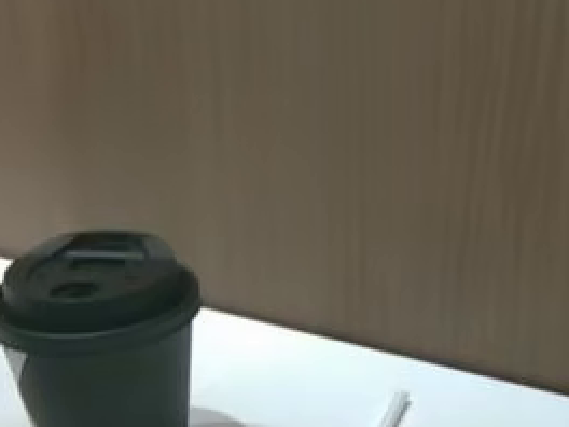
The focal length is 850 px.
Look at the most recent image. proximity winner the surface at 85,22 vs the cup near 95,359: The cup near 95,359
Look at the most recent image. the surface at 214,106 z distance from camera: 55.1 centimeters
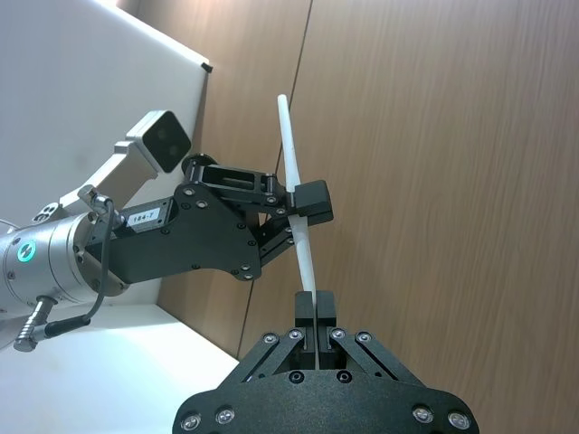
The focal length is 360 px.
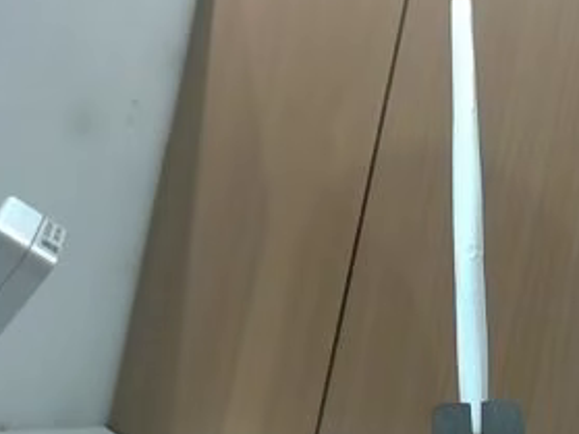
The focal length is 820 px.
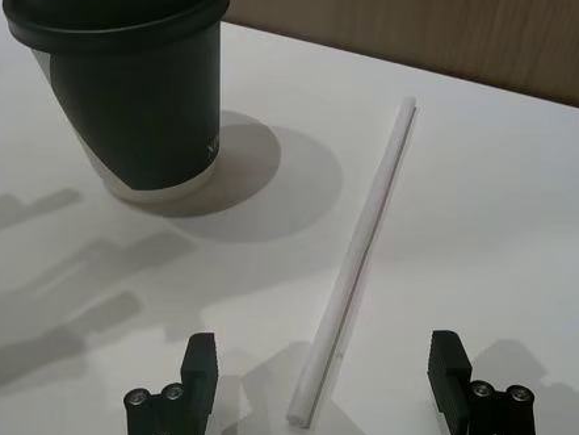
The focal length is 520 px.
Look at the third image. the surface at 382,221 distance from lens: 70.8 centimeters
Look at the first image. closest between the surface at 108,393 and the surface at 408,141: The surface at 108,393
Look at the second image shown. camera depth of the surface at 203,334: 81.4 centimeters
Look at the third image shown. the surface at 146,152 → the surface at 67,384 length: 27.3 centimeters
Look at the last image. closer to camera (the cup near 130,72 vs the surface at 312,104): The cup near 130,72
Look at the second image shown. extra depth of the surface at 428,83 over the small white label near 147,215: 32.6 centimeters
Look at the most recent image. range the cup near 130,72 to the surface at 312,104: 15.0 centimeters
